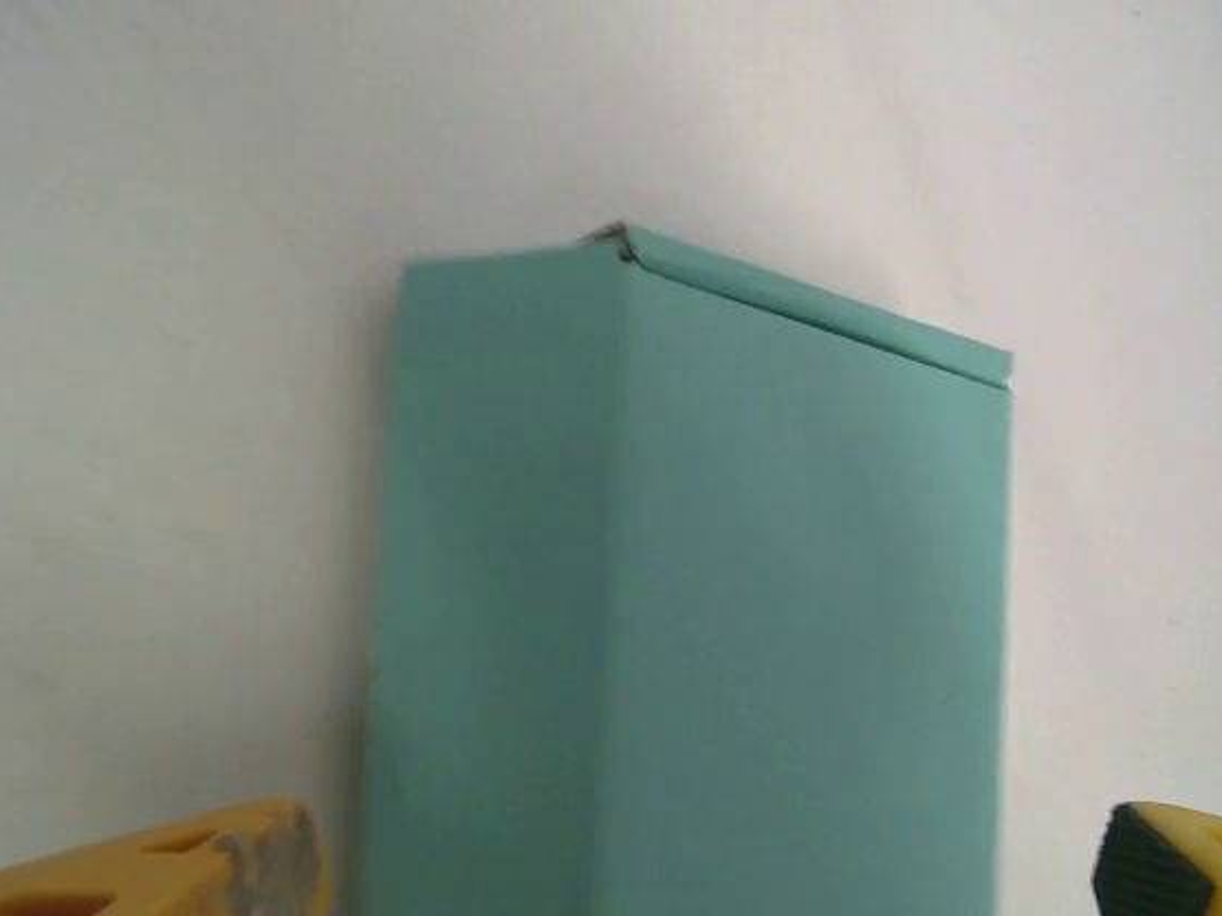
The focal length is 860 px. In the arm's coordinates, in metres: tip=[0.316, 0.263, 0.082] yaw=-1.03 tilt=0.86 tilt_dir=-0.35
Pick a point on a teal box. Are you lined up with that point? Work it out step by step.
Teal box: at (591, 886)
Spot straight below the gripper: (613, 817)
Gap right in the image ~ -0.003 m
Gap up in the image ~ -0.007 m
Image right, in the arm's axes = (cos(yaw), sin(yaw)) = (cos(-1.03), sin(-1.03)) = (0.515, -0.857)
Image up, in the arm's axes = (-sin(yaw), cos(yaw)) = (0.857, 0.515)
Move = gap right * image right + gap up * image up = -0.003 * (0.515, -0.857) + (-0.007) * (0.857, 0.515) = (-0.008, -0.001) m
Goal = tip + move = (0.316, 0.263) + (-0.008, -0.001) = (0.308, 0.262) m
Distance to move = sqrt((-0.008)**2 + (-0.001)**2) = 0.008 m
Lined up (within 0.02 m)? 0.008 < 0.02, so yes
